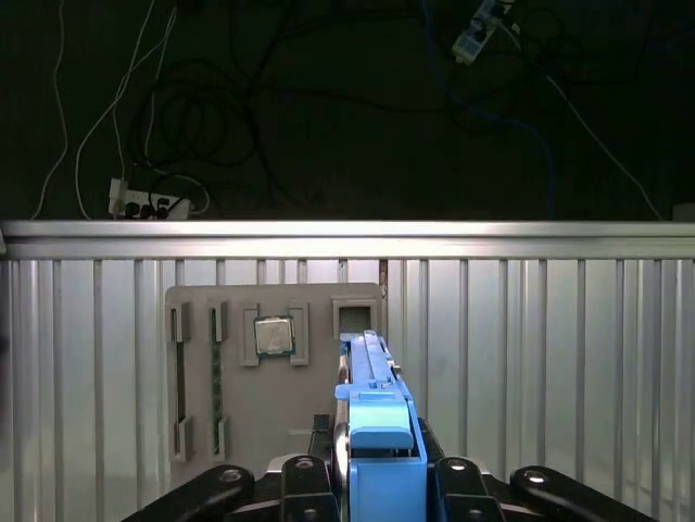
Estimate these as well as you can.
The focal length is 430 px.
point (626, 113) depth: 127.7 centimeters.
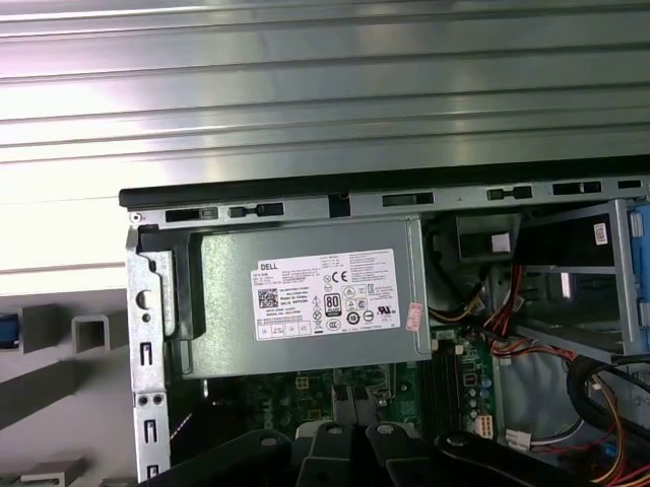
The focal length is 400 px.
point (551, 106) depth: 38.9 centimeters.
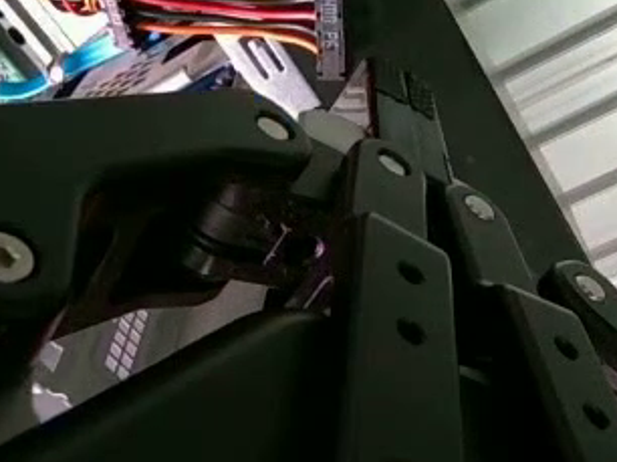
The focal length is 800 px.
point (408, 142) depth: 13.8 centimeters.
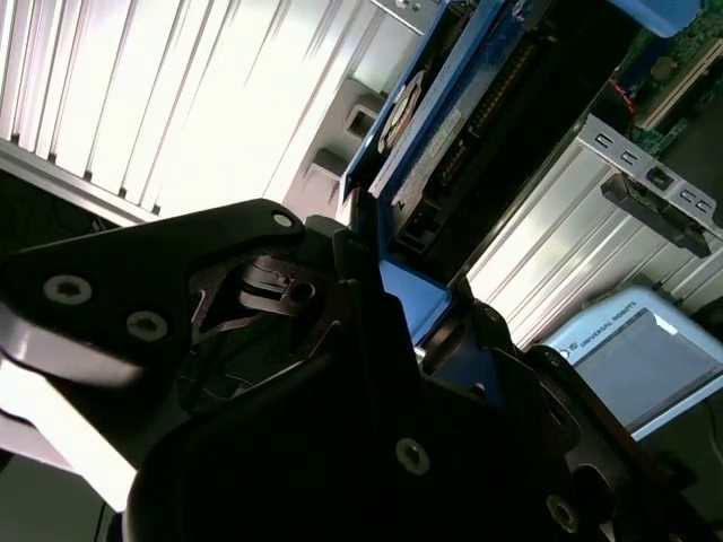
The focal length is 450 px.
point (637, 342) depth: 54.1 centimeters.
